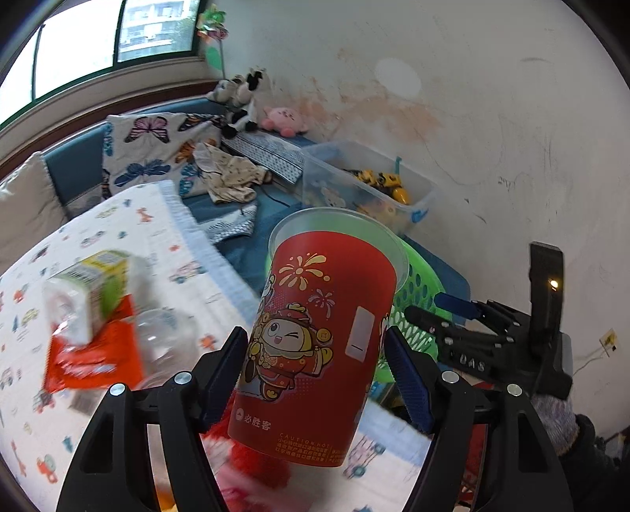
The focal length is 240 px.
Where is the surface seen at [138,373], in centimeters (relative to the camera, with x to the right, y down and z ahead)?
(-13.2, 7.9, 13.3)

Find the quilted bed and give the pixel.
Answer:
(165,221)

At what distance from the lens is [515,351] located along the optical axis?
123 mm

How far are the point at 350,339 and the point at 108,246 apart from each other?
38.7 centimetres

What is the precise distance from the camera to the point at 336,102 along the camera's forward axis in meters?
0.872

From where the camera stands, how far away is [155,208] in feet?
1.154

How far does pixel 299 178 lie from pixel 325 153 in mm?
143

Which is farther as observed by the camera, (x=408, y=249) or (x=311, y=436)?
(x=408, y=249)

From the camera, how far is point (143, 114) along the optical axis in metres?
0.708

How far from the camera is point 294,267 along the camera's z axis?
109 mm

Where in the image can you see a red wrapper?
(91, 355)

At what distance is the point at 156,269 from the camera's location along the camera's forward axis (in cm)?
27.1

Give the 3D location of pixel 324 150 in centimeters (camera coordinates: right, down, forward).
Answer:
(3.9, -44.7, 84.7)

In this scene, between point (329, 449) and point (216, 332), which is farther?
point (216, 332)

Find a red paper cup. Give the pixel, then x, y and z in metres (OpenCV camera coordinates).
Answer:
(315, 339), at (0.001, 0.028, 0.093)

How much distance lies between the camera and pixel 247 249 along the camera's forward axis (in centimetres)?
73.8

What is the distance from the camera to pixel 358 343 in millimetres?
98

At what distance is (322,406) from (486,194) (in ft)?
2.928

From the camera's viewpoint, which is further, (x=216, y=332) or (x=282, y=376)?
(x=216, y=332)

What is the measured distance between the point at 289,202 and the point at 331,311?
91.6 cm

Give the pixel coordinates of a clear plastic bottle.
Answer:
[165,339]
